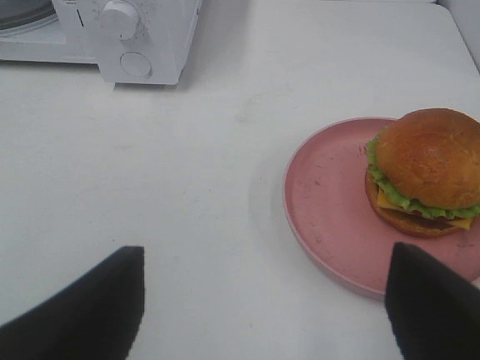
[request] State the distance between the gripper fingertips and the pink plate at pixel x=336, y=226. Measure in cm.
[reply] 29.4
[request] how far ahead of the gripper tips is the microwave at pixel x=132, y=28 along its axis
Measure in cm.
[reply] 36.3
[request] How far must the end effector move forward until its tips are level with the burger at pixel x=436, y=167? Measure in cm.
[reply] 20.7
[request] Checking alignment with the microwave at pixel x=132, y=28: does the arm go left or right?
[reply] left
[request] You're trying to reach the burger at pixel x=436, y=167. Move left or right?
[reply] right
